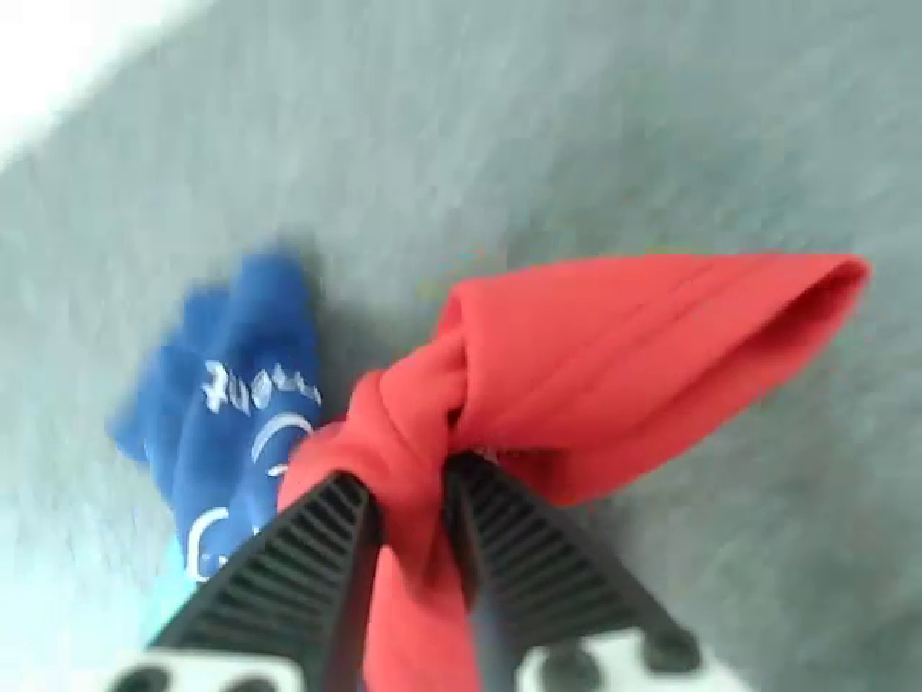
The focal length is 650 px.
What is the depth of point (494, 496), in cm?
11.4
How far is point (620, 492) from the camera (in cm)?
29.0
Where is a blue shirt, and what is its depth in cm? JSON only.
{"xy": [238, 405], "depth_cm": 31.4}
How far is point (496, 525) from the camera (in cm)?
10.6
